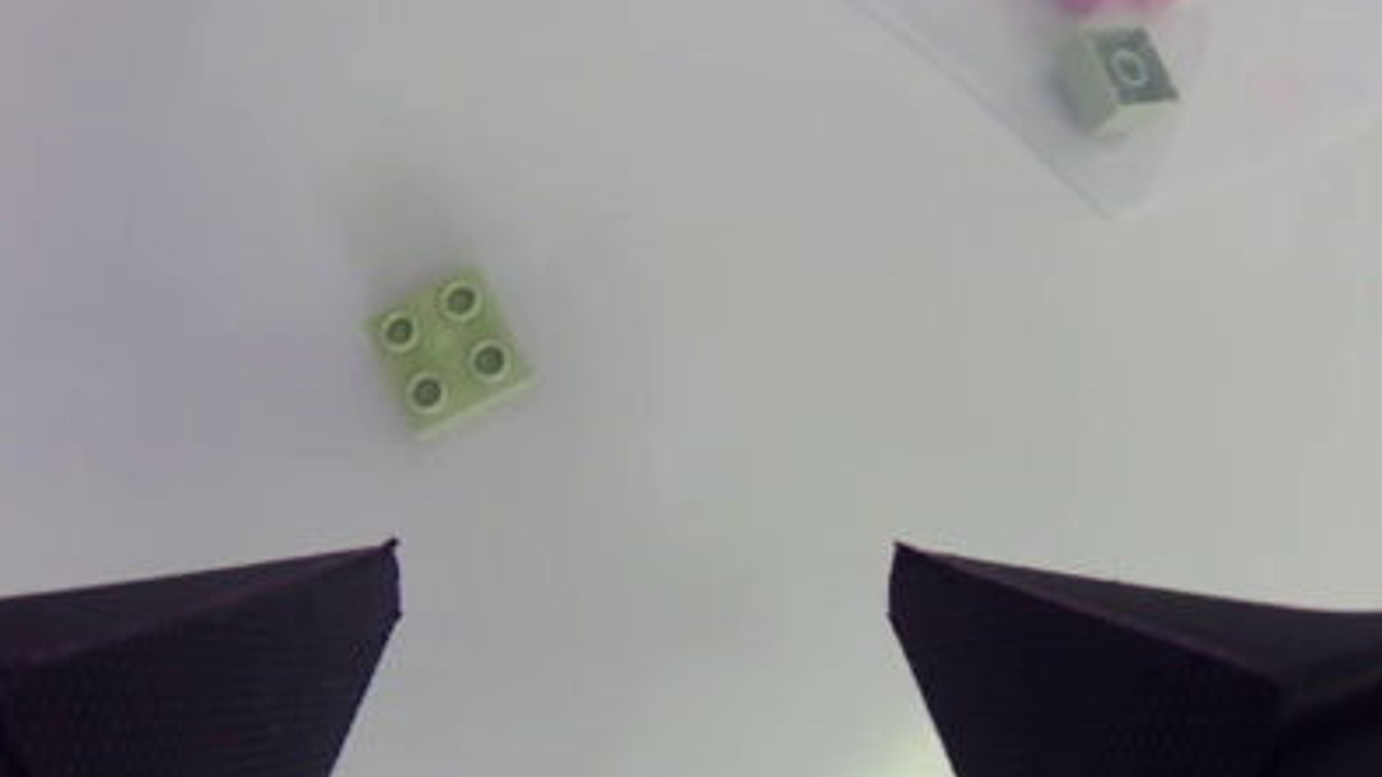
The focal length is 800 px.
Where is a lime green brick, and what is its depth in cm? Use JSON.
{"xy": [449, 351], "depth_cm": 18.4}
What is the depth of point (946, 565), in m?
0.091
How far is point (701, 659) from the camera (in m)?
0.189
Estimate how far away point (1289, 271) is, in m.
0.231
